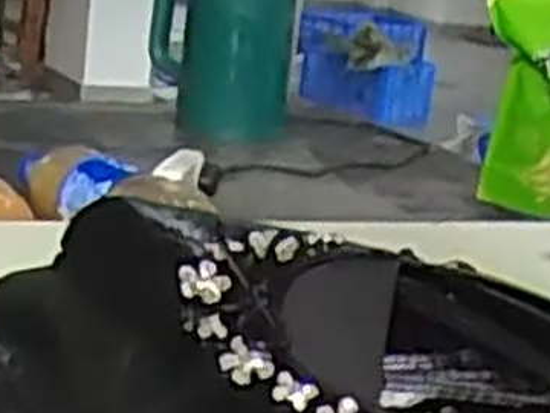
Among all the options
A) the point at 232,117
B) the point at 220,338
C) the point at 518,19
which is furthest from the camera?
the point at 232,117

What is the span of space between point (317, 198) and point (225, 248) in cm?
79.5

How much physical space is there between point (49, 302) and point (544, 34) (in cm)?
84.8

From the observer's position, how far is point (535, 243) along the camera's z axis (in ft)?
3.11

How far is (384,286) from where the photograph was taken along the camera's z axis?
49.1 centimetres

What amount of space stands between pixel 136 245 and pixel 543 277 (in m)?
0.47

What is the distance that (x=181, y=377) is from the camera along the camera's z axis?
45.0cm

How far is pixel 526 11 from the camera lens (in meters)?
1.22

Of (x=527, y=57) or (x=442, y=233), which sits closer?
(x=442, y=233)

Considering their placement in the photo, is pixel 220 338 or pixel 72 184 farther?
pixel 72 184

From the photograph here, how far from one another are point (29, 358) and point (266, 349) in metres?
0.09

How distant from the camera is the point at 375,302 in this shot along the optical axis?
48.7 centimetres

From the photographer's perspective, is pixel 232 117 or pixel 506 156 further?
pixel 232 117

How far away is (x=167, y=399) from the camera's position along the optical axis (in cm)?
44.8

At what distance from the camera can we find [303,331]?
18.51 inches

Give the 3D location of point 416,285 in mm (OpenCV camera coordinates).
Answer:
(58, 32, 495)

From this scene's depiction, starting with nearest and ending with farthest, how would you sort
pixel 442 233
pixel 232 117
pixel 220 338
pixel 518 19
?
pixel 220 338 → pixel 442 233 → pixel 518 19 → pixel 232 117

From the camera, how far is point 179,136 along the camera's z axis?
1.48 meters

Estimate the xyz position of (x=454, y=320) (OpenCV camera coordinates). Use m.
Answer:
(0.072, 0.046, 0.488)

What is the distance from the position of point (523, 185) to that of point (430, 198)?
0.10 m

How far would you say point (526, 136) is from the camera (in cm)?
126.0

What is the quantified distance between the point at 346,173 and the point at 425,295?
0.88 meters

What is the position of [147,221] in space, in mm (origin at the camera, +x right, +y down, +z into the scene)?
(-51, 6, 488)
